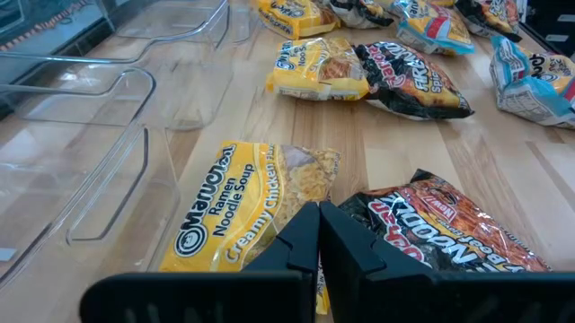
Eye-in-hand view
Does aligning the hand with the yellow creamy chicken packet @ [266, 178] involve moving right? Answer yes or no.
No
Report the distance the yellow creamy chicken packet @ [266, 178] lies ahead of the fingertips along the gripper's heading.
11.5 cm
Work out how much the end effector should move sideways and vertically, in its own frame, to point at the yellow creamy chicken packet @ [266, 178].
2.9 cm left, 3.3 cm down
